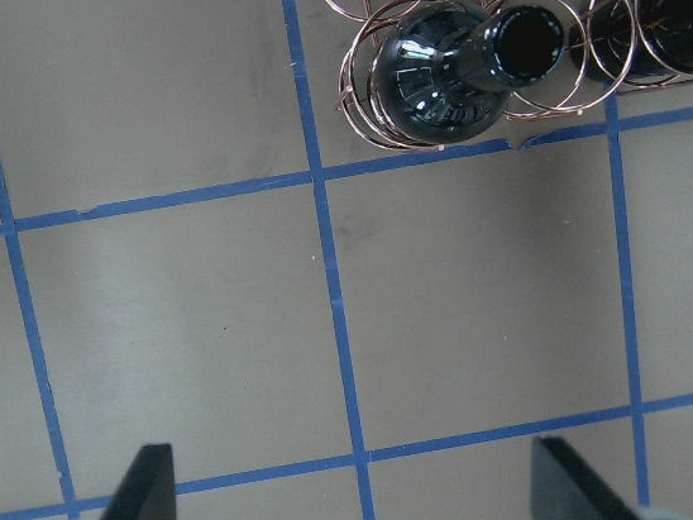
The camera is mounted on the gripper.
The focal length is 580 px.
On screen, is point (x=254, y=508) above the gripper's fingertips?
No.
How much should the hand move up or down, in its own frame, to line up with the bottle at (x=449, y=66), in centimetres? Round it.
13 cm up.
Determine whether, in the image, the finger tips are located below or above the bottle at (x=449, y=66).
Below.
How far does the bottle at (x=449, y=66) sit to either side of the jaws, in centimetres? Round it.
5 cm to the right.
